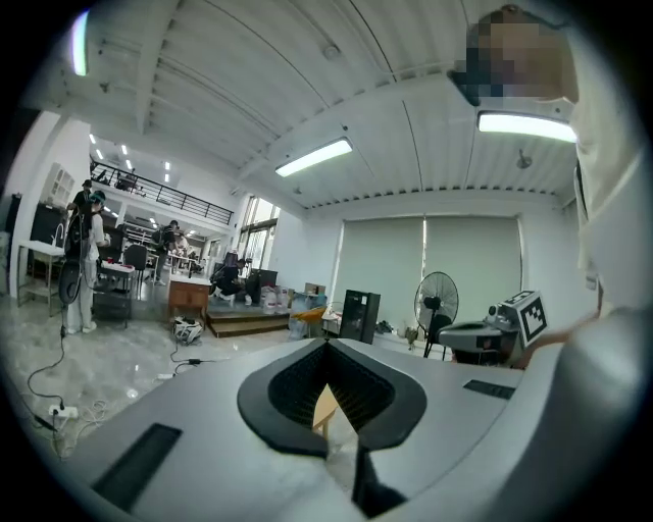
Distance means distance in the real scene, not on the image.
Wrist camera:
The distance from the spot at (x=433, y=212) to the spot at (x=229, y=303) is 14.7ft.
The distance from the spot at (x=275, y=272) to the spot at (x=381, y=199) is 10.1ft.
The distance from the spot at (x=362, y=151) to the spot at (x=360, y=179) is 2.2ft.
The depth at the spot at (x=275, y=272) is 12.8ft.
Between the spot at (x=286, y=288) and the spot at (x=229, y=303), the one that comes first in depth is the spot at (x=229, y=303).
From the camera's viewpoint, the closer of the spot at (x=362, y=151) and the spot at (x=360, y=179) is the spot at (x=362, y=151).
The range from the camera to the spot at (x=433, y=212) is 7.4ft.
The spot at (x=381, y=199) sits 9.3ft from the camera.
